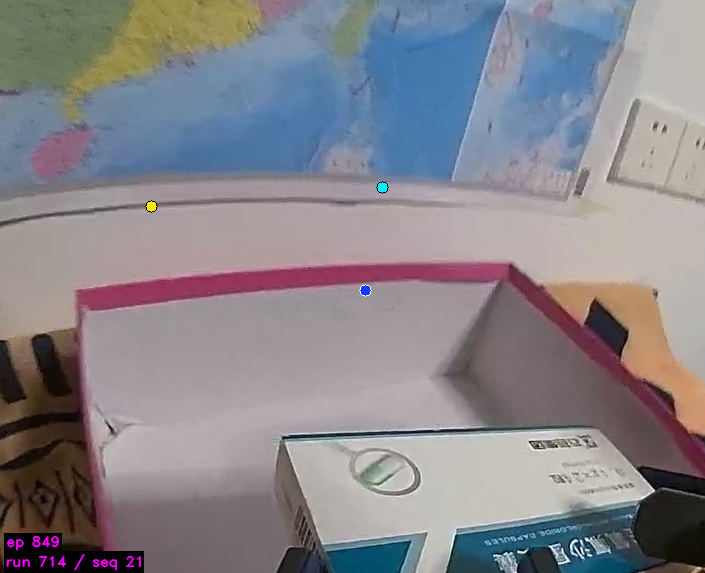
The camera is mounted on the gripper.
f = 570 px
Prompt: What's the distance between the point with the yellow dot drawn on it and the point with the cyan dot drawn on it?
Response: 16.2 cm

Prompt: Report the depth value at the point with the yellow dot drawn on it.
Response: 34.3 cm

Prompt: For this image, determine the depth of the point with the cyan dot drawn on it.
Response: 41.0 cm

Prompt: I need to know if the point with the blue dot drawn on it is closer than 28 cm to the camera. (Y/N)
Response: N

